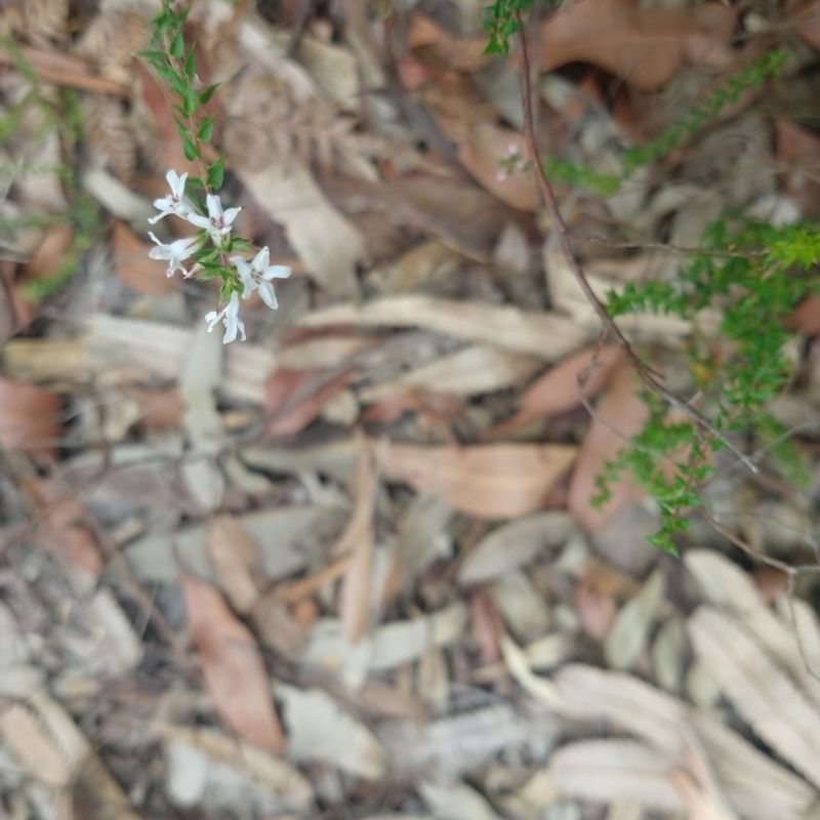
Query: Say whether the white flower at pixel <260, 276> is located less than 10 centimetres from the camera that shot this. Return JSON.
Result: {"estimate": false}
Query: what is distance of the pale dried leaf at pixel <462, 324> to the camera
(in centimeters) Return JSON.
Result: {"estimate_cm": 40.1}
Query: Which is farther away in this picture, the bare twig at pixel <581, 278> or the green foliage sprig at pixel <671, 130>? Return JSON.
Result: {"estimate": "green foliage sprig"}
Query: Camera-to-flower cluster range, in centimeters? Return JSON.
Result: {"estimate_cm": 26.1}
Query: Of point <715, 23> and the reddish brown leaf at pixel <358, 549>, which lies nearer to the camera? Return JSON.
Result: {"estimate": "point <715, 23>"}
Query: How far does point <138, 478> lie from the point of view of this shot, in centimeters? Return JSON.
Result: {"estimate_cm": 43.1}
